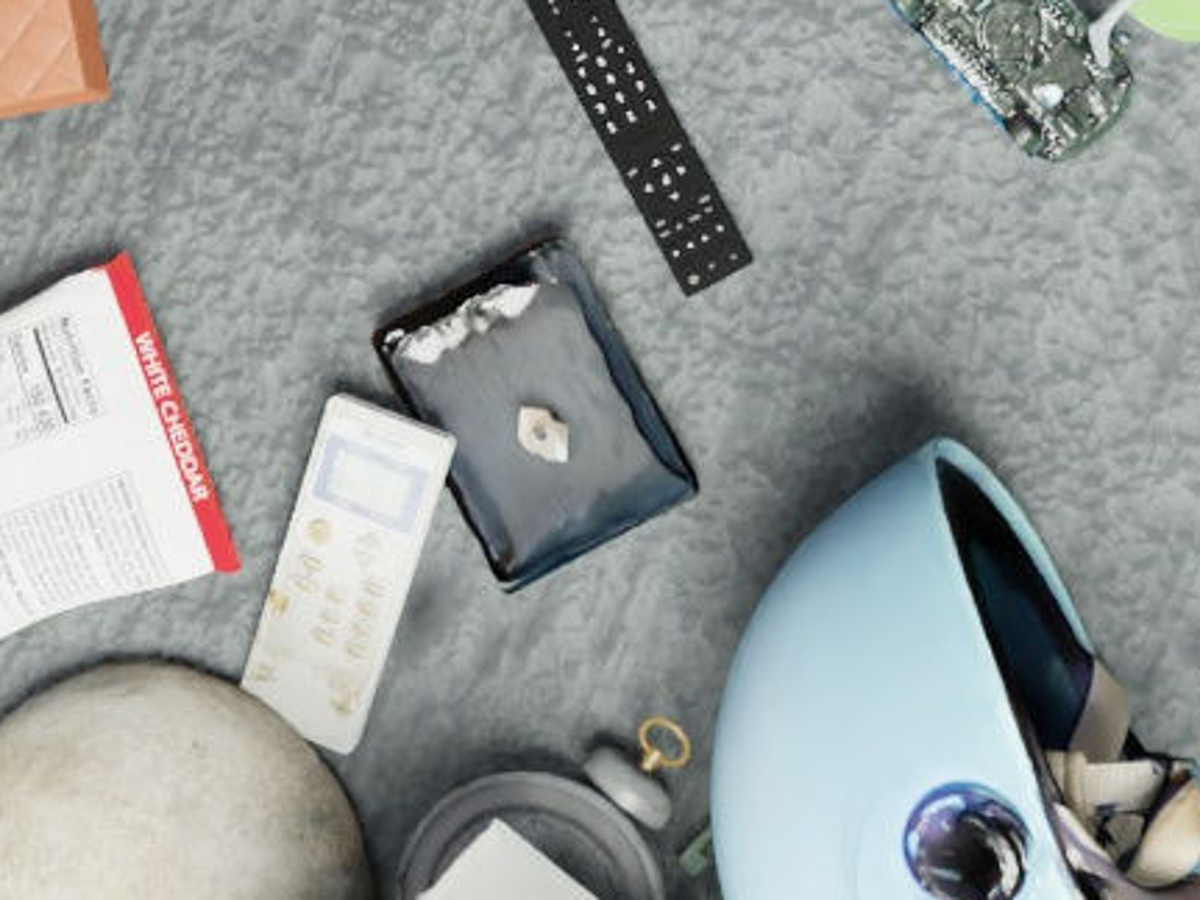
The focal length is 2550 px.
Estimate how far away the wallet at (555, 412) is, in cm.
98.0
